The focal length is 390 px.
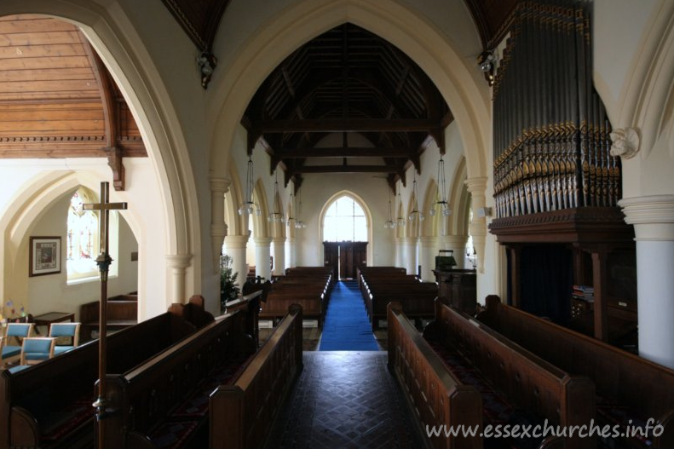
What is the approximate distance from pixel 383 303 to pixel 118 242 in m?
5.94

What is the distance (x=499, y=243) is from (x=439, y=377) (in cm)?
237

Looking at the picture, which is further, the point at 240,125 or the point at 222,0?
the point at 240,125

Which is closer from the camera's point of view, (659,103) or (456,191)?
(659,103)

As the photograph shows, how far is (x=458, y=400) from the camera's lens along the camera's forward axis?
196cm

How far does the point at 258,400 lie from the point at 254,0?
450 cm

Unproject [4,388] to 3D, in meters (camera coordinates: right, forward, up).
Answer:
(-1.70, 2.02, -0.84)

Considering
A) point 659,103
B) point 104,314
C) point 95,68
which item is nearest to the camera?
point 104,314

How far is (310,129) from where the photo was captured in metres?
8.27

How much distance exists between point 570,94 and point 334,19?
3.11 metres

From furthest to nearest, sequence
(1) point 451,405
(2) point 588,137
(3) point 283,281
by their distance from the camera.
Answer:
(3) point 283,281 → (2) point 588,137 → (1) point 451,405

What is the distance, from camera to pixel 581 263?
3.65m

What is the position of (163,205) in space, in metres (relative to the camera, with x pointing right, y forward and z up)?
(-2.20, 4.97, 0.24)

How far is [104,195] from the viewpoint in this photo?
1788mm

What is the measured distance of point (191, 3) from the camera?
4.20 meters

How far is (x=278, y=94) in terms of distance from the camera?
905 cm

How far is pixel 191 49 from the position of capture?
172 inches

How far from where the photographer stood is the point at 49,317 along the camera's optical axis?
665 cm

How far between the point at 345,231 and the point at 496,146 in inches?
498

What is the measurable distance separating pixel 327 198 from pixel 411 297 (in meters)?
9.91

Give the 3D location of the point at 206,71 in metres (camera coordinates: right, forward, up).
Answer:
(-1.51, 4.56, 1.77)

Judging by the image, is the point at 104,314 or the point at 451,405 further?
the point at 451,405

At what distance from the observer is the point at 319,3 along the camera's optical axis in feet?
15.8
